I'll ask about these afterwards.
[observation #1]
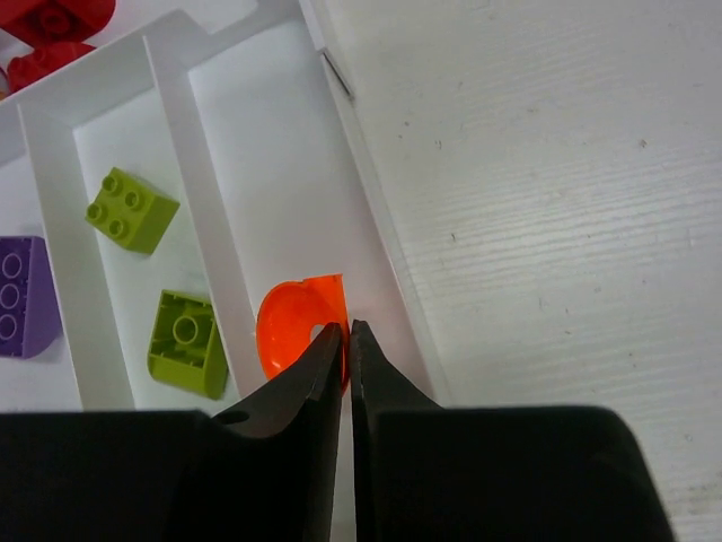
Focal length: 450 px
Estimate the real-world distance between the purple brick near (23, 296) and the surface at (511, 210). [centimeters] 24.9 centimeters
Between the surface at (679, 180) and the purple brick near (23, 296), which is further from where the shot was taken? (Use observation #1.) the purple brick near (23, 296)
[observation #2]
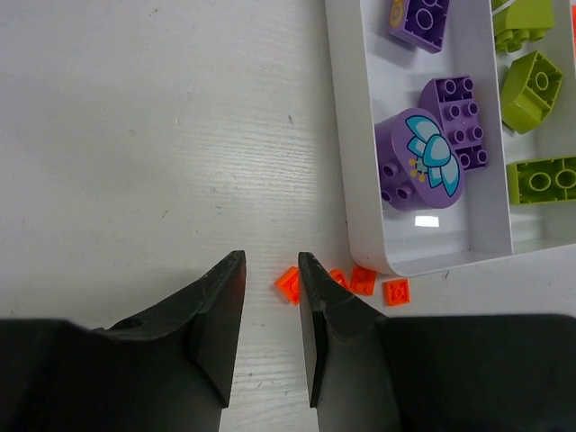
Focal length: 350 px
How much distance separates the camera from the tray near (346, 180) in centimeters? 21.7 centimeters
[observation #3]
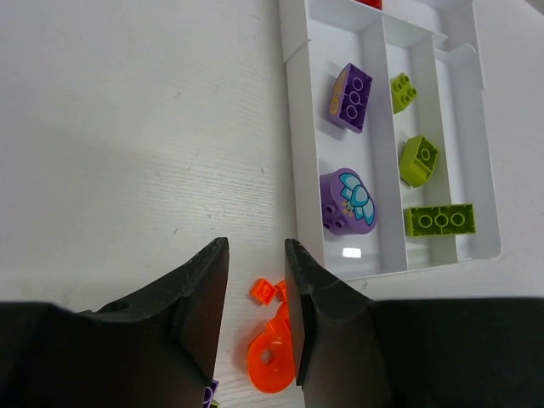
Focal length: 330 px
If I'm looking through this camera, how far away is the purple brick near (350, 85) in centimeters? 32.3 centimeters
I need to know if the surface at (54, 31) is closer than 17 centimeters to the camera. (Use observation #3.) no
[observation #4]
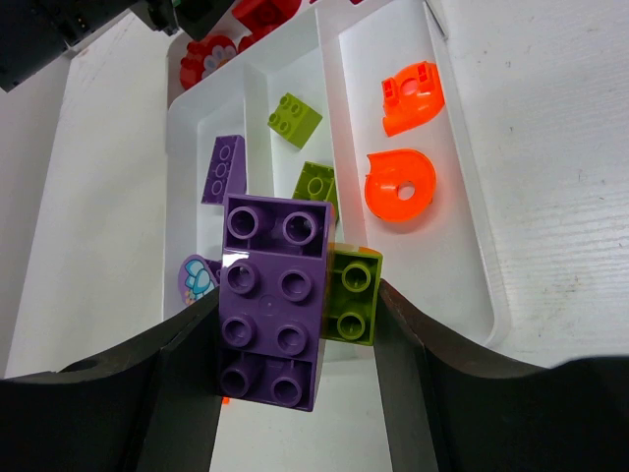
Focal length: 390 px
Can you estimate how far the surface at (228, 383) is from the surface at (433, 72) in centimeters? 22.5 centimeters
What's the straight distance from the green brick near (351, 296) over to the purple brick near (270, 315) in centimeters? 3.1 centimeters
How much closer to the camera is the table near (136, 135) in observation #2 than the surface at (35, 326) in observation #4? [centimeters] 37.8 centimeters
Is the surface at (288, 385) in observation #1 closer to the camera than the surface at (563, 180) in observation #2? yes
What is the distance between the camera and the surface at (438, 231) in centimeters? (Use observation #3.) 34.8 centimeters
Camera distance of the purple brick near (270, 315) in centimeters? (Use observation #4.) 11.2 centimeters
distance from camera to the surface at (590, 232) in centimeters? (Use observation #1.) 18.8 centimeters
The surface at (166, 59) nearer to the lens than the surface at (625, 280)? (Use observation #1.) no
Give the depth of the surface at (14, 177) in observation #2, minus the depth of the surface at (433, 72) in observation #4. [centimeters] -8.5 centimeters
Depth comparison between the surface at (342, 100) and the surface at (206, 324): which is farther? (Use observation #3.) the surface at (342, 100)
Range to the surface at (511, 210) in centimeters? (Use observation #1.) 19.7 centimeters
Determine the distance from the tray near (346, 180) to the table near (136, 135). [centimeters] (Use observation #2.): 12.2 centimeters
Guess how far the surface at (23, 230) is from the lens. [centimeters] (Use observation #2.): 16.5 centimeters
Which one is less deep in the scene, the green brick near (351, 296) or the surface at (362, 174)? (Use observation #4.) the green brick near (351, 296)
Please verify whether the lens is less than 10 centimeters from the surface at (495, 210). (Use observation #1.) no
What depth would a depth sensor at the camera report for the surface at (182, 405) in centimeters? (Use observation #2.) 6.8 centimeters
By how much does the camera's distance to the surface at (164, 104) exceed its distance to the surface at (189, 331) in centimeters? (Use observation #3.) 17.6 centimeters
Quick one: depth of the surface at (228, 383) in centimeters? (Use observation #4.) 11.6 centimeters
